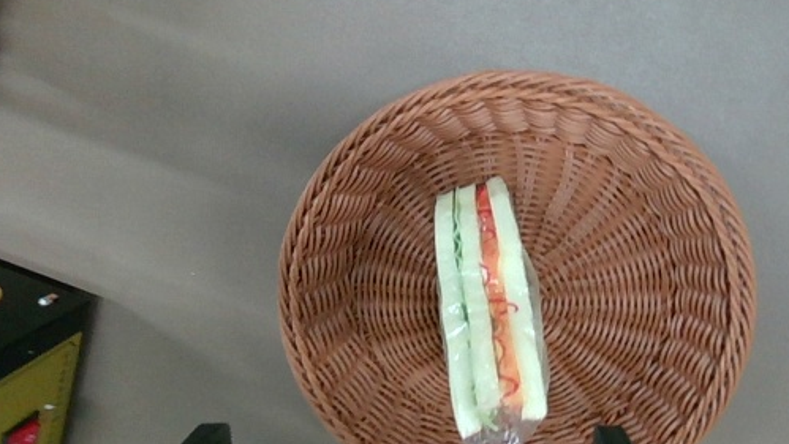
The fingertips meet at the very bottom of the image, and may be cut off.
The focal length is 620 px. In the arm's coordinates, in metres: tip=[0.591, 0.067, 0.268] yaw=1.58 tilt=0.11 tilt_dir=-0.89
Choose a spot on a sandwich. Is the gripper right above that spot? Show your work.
Sandwich: at (489, 315)
Going straight down, the gripper lands at: (468, 248)
Gap right in the picture ≈ 0.013 m
Gap up in the picture ≈ -0.030 m
Picture right, in the arm's axes = (cos(yaw), sin(yaw)) = (cos(1.58), sin(1.58)) = (-0.009, 1.000)
Picture up, in the arm's axes = (-sin(yaw), cos(yaw)) = (-1.000, -0.009)
Move = gap right * picture right + gap up * picture up = 0.013 * (-0.009, 1.000) + (-0.030) * (-1.000, -0.009) = (0.030, 0.013) m
Target = tip + move = (0.591, 0.067) + (0.030, 0.013) = (0.621, 0.080) m
Distance to move = sqrt(0.030^2 + 0.013^2) = 0.033 m
Lined up (within 0.02 m)? 0.033 >= 0.02, so no
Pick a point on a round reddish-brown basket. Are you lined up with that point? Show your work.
Round reddish-brown basket: at (649, 247)
Going straight down, the gripper lands at: (468, 248)
Gap right in the picture ≈ 0.115 m
Gap up in the picture ≈ -0.013 m
Picture right, in the arm's axes = (cos(yaw), sin(yaw)) = (cos(1.58), sin(1.58)) = (-0.009, 1.000)
Picture up, in the arm's axes = (-sin(yaw), cos(yaw)) = (-1.000, -0.009)
Move = gap right * picture right + gap up * picture up = 0.115 * (-0.009, 1.000) + (-0.013) * (-1.000, -0.009) = (0.012, 0.115) m
Target = tip + move = (0.591, 0.067) + (0.012, 0.115) = (0.603, 0.182) m
Distance to move = sqrt(0.012^2 + 0.115^2) = 0.116 m
Lined up (within 0.02 m)? 0.116 >= 0.02, so no
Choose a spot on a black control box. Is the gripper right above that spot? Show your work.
Black control box: at (0, 389)
Going straight down, the gripper lands at: (468, 248)
Gap right in the picture ≈ -0.290 m
Gap up in the picture ≈ -0.086 m
Picture right, in the arm's axes = (cos(yaw), sin(yaw)) = (cos(1.58), sin(1.58)) = (-0.009, 1.000)
Picture up, in the arm's axes = (-sin(yaw), cos(yaw)) = (-1.000, -0.009)
Move = gap right * picture right + gap up * picture up = -0.290 * (-0.009, 1.000) + (-0.086) * (-1.000, -0.009) = (0.089, -0.289) m
Target = tip + move = (0.591, 0.067) + (0.089, -0.289) = (0.680, -0.222) m
Distance to move = sqrt(0.089^2 + (-0.289)^2) = 0.302 m
Lined up (within 0.02 m)? 0.302 >= 0.02, so no
